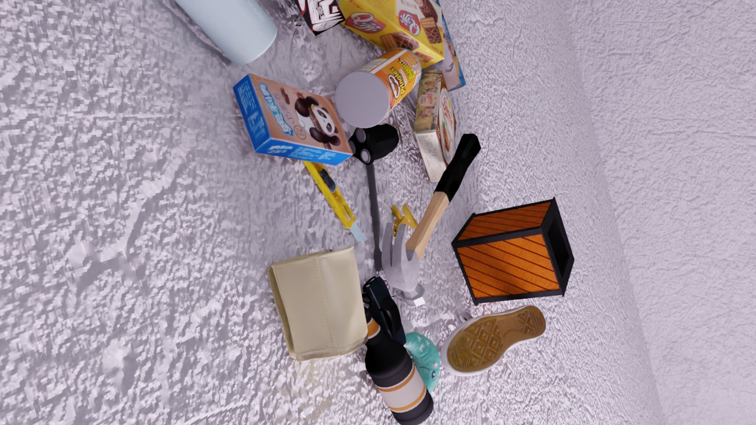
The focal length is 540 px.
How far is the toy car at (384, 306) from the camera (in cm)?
76.2
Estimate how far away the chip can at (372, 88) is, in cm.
80.0
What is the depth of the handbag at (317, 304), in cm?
63.1
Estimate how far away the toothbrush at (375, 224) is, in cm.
80.8
